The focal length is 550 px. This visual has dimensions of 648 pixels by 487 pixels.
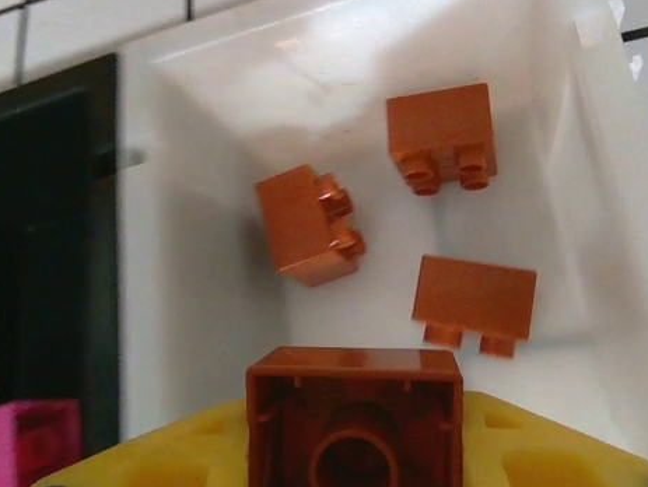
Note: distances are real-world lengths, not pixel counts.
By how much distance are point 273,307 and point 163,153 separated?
7.5cm

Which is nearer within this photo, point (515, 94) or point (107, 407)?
point (107, 407)

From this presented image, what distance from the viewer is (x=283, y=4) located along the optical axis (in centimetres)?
13.9

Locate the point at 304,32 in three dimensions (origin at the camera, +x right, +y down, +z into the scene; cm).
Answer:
(-0.5, -5.5, 14.3)

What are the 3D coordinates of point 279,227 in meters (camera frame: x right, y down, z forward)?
(-0.014, -0.005, 0.176)

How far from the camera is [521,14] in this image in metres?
0.137

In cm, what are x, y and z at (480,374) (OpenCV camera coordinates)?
(5.0, 4.2, 17.5)

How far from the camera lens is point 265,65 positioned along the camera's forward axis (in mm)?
153

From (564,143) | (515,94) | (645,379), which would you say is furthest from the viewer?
(515,94)

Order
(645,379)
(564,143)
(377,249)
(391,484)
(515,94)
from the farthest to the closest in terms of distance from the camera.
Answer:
(377,249)
(515,94)
(564,143)
(645,379)
(391,484)

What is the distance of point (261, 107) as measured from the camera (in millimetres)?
172

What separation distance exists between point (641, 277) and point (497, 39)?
3.10 inches

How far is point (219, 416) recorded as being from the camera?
0.274 feet

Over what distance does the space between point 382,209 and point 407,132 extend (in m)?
0.037

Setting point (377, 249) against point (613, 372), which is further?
point (377, 249)

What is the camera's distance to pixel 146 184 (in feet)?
0.459

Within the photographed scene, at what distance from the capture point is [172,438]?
0.250 ft

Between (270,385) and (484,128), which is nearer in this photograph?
(270,385)

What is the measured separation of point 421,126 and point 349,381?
107 mm

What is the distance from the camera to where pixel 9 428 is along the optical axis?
192mm

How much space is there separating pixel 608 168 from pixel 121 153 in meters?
0.116

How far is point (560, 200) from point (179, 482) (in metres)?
0.146

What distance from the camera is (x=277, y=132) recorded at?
0.184m
